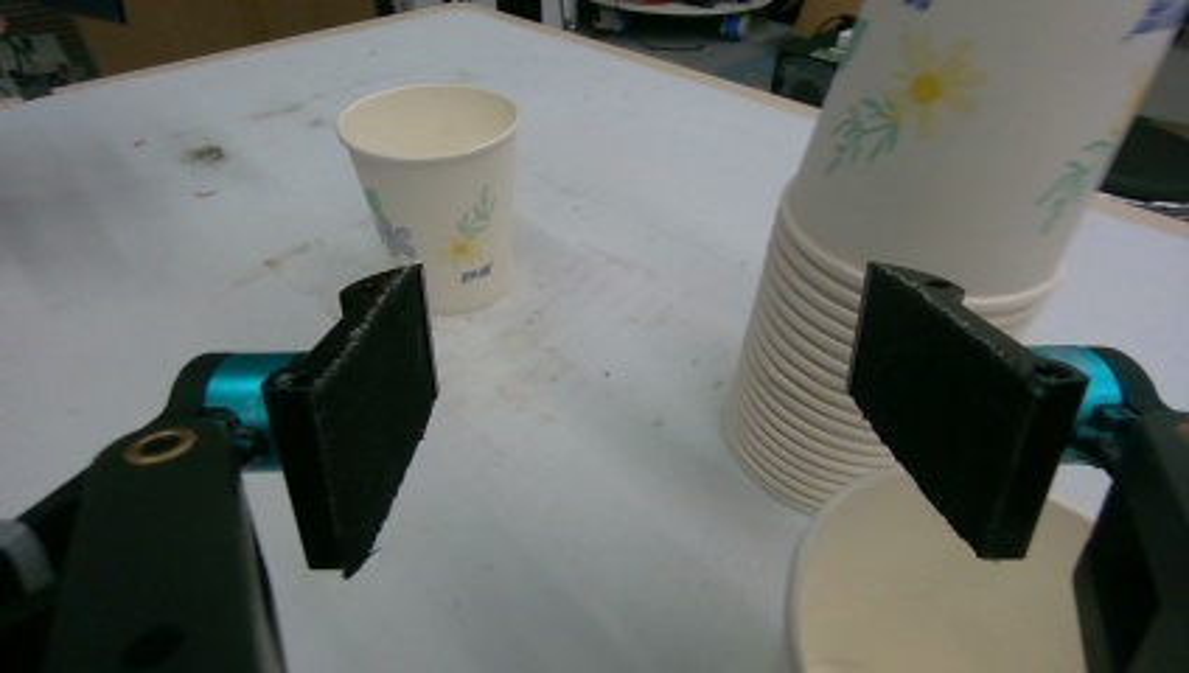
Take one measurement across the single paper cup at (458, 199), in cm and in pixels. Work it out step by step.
Actual span: about 6.0 cm
Endpoints: (365, 199), (514, 199)
Apparent span = 514 - 365 = 149 px
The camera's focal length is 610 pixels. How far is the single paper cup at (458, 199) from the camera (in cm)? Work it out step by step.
Distance from the camera = focal length * actual span / apparent span = 610 * 6.0 / 149 = 24.6 cm
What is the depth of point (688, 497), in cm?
20.6
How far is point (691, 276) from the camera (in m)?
0.30
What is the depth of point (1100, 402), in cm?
7.3
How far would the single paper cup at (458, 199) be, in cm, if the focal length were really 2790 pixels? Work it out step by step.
Distance from the camera = focal length * actual span / apparent span = 2790 * 6.0 / 149 = 112.3 cm
